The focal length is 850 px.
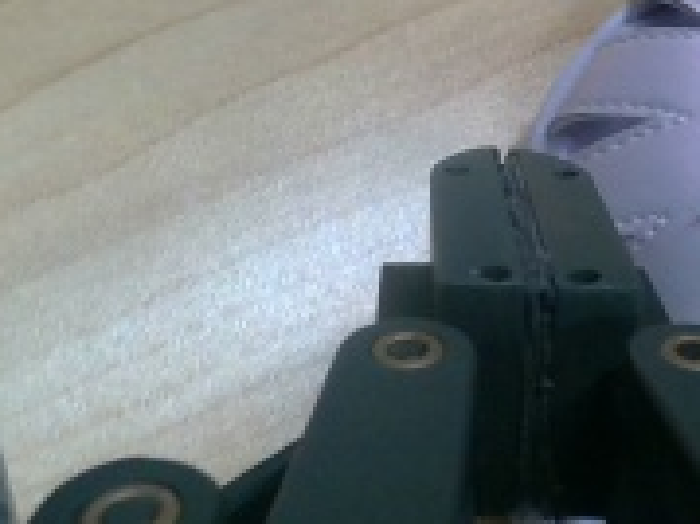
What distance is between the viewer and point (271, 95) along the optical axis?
0.445 ft

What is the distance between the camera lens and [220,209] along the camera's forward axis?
0.129 m

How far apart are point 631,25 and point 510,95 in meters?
0.023

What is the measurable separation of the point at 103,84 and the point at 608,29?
8.1 cm

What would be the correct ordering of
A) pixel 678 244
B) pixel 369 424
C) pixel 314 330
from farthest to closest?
pixel 314 330
pixel 678 244
pixel 369 424

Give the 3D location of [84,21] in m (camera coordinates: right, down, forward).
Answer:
(-0.041, -0.038, 0.137)

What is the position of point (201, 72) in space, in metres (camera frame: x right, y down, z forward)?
(-0.023, -0.030, 0.136)

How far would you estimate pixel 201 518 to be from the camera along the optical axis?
0.203 feet

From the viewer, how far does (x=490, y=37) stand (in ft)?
0.466

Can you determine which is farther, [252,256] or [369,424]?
[252,256]

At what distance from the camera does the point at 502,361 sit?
0.267ft

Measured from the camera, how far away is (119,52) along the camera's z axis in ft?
0.445

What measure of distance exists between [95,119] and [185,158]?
15mm

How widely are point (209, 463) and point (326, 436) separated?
0.186 feet

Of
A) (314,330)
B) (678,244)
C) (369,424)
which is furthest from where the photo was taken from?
(314,330)

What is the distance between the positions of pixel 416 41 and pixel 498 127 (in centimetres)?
2.0

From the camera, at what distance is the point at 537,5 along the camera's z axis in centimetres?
14.5

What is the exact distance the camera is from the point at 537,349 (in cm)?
8.0

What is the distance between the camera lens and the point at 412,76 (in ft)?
0.455

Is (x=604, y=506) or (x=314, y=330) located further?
(x=314, y=330)

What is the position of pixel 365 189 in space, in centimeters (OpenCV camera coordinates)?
(0.3, -1.1, 13.2)

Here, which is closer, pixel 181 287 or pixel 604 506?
pixel 604 506

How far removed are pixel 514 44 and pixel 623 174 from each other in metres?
0.045
